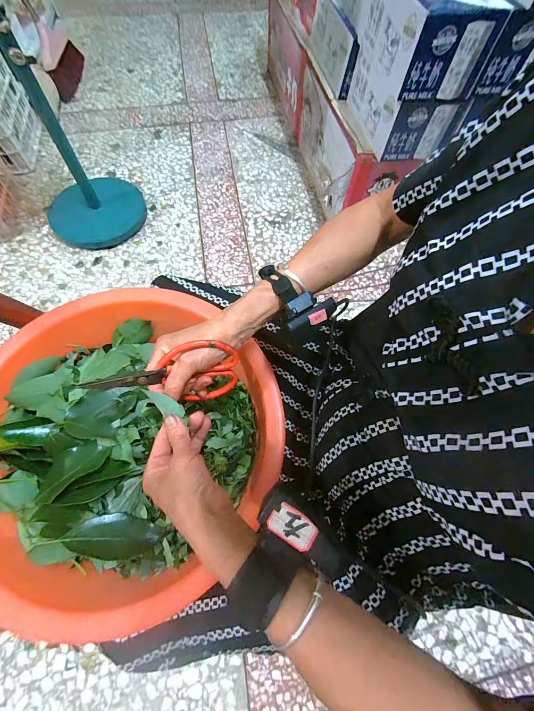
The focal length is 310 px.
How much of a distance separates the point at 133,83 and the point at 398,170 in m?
1.445

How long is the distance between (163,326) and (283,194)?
93.6cm

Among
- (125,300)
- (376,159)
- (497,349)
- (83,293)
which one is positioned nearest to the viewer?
(497,349)

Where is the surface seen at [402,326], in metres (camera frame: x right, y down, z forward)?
(0.109, -0.024, 0.247)

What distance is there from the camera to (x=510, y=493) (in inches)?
5.87

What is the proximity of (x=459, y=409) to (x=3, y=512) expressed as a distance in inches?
19.12

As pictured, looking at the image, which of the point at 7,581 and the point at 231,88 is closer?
the point at 7,581

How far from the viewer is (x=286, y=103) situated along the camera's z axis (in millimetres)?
1382

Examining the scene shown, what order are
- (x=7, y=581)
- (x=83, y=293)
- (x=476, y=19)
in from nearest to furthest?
(x=7, y=581) → (x=476, y=19) → (x=83, y=293)

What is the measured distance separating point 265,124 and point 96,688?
6.168 feet

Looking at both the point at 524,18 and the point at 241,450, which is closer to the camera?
the point at 241,450

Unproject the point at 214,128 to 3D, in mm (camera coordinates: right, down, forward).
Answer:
(-231, -1001, 1361)

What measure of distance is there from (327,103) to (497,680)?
1.503m

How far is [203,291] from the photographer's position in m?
0.481

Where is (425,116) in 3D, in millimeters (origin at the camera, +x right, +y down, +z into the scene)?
(369, -559, 719)

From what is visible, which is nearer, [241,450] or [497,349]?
[497,349]

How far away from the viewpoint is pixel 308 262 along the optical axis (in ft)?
1.124

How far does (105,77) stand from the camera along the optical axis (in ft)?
4.912

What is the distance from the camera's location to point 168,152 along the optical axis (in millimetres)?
1274

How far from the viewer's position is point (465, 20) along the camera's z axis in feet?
1.912

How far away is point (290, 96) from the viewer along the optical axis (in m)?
1.306

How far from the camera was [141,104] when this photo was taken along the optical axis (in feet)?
4.688

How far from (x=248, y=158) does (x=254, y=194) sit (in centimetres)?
22.9
